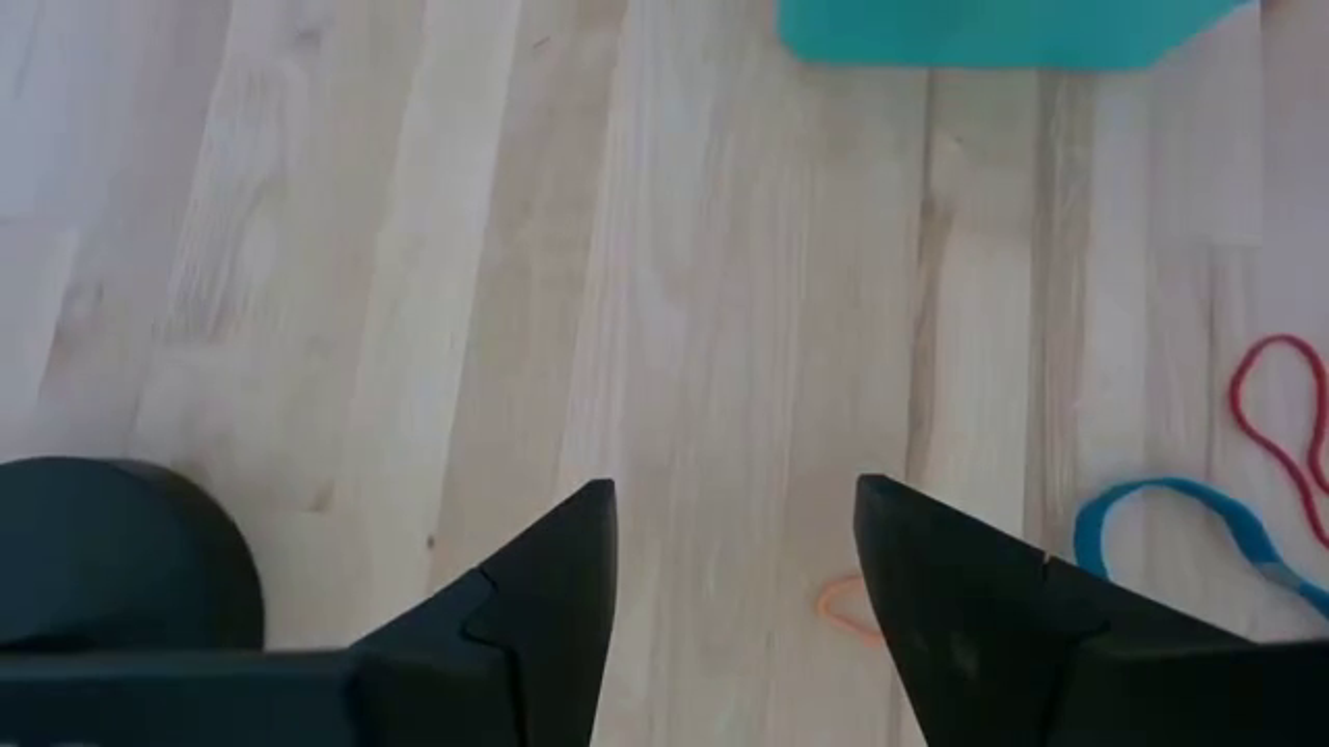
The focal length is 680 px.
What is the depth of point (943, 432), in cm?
26.9
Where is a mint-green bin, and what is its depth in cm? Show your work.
Pixel: (1076, 34)
Edge pixels: (781, 35), (1192, 35)
Size in pixels = 1192 - 781 = 411 px
True size ~ 16.1 cm
Depth = focal length * true size / size in pixels = 680 * 16.1 / 411 = 26.6 cm
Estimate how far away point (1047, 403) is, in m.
0.27
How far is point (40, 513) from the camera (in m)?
0.26
